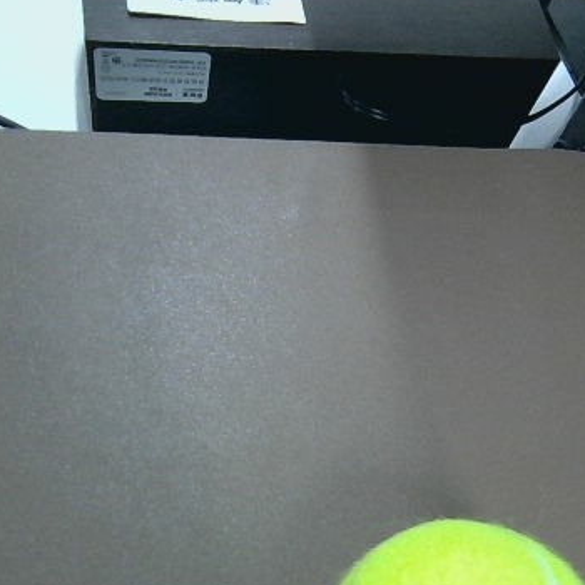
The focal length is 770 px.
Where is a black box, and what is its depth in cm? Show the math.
Location: (400, 62)
Edges: (87, 63), (555, 63)
Apparent span = 555 - 87 = 468 px
Actual span ≈ 21.4 cm
Distance = focal length × actual span / apparent span = 770 × 21.4 / 468 = 35.2 cm
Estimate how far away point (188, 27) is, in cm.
32.3
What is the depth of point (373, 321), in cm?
26.5
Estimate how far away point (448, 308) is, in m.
0.274
